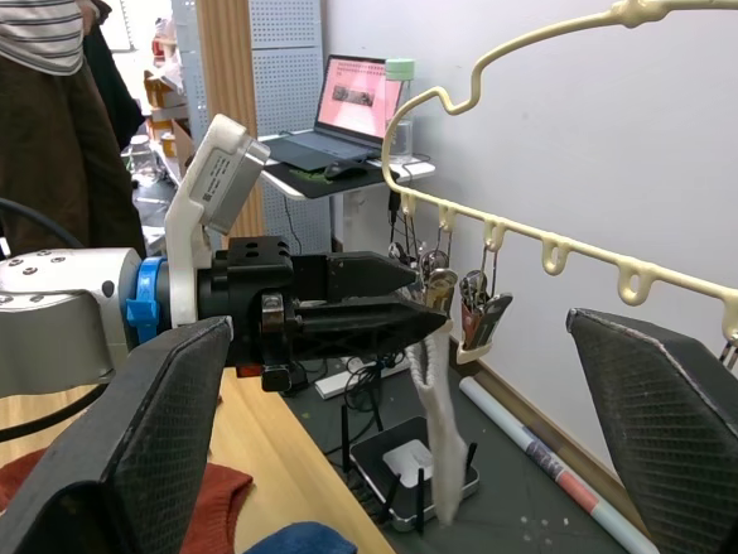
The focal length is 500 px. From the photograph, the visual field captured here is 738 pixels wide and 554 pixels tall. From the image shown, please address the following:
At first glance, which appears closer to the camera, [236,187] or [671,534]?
[671,534]

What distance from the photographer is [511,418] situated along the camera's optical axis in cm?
137.6

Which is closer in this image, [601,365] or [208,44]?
[601,365]

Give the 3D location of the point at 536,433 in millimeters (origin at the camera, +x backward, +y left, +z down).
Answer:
(-1322, -446, 420)

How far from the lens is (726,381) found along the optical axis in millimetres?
71

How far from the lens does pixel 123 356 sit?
20.8cm

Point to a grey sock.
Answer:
(440, 410)

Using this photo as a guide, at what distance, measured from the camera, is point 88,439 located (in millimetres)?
61

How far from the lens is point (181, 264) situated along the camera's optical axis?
0.199 metres

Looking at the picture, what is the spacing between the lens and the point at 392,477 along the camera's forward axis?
112.6 cm

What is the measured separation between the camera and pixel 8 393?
197 millimetres

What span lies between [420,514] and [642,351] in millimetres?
1082

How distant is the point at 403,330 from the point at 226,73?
33.1 centimetres

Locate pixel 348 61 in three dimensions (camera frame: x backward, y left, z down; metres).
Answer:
(-1.380, 0.058, -0.602)

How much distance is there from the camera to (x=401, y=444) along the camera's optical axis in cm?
121.6

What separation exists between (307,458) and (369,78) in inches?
44.89

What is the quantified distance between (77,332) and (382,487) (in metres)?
1.022

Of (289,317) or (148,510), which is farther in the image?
(289,317)
